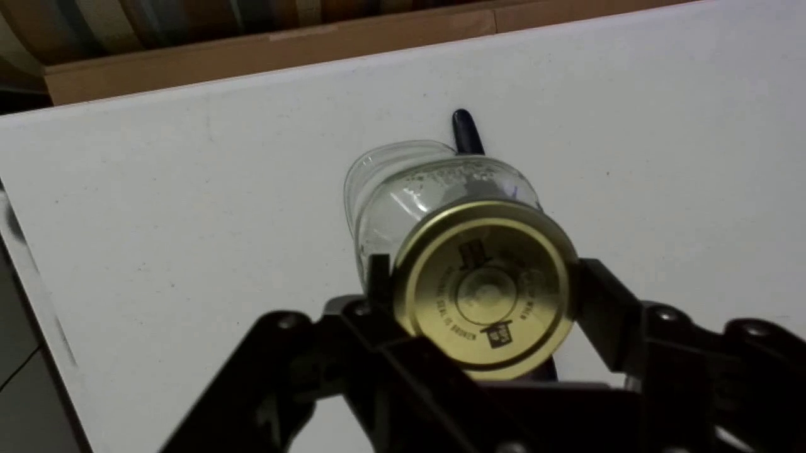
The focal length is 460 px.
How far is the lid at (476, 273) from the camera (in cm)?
15.7
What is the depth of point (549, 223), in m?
0.152
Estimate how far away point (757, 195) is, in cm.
36.6
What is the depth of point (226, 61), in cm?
31.9
